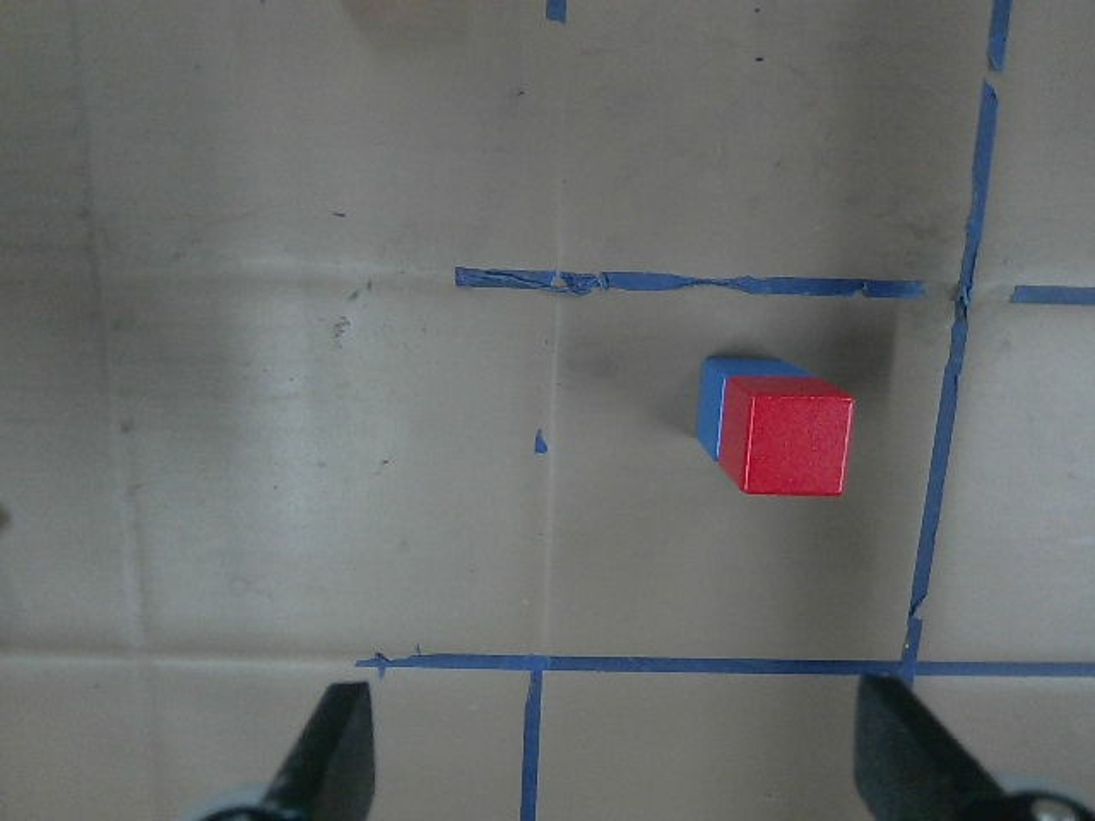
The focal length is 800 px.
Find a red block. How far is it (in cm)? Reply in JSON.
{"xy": [784, 423], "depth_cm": 36.5}
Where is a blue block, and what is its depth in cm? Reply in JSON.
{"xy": [721, 368], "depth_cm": 43.1}
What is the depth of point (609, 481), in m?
0.474
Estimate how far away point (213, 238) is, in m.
0.437
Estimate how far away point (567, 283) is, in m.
0.445
